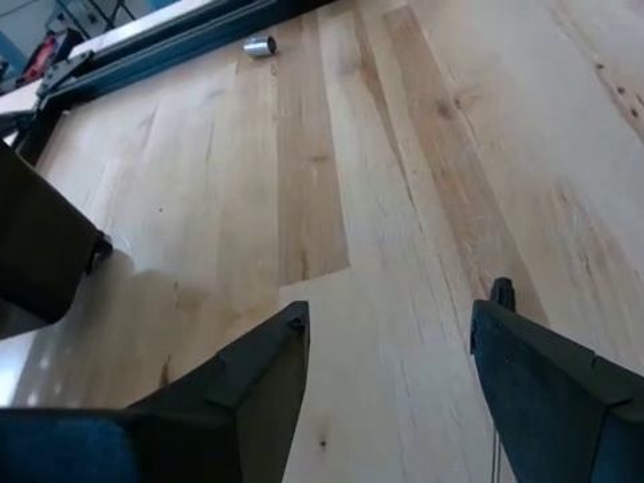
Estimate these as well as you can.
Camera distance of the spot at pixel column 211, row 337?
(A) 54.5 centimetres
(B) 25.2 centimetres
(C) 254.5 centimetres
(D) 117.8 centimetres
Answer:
(B)
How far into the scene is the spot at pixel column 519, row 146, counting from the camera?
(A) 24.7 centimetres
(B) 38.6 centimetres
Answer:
(A)
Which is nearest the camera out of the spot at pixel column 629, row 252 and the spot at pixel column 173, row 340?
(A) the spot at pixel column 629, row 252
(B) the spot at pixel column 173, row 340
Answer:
(A)
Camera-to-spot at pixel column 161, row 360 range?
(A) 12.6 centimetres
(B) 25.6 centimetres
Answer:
(B)
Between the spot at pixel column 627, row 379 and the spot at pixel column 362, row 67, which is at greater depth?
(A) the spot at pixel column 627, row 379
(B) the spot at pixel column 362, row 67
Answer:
(B)
